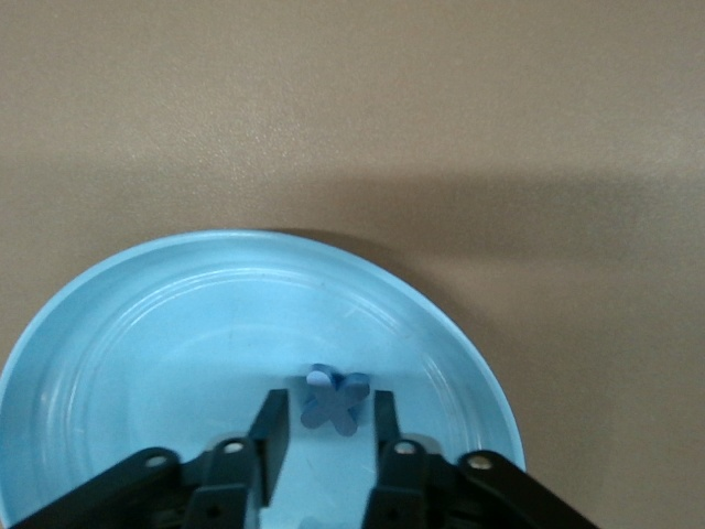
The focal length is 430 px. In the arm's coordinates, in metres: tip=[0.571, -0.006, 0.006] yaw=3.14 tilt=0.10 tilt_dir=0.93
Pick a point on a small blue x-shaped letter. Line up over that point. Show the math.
Small blue x-shaped letter: pixel (334, 399)
Spot straight below the gripper: (329, 429)
Error right in the image ≈ 0.003 m
Error up in the image ≈ 0.013 m
Image right, in the arm's axes = (cos(yaw), sin(yaw)) = (cos(3.14), sin(3.14)) = (-1.000, 0.002)
Image up, in the arm's axes = (-sin(yaw), cos(yaw)) = (-0.002, -1.000)
Move = error right · image right + error up · image up = 0.003 · (-1.000, 0.002) + 0.013 · (-0.002, -1.000) = (-0.003, -0.013) m
Target = tip + move = (0.571, -0.006) + (-0.003, -0.013) = (0.568, -0.019) m
Length of the move = √((-0.003)² + (-0.013)²) = 0.013 m
Lined up before moving (within 0.02 m)? 0.013 < 0.02, so yes
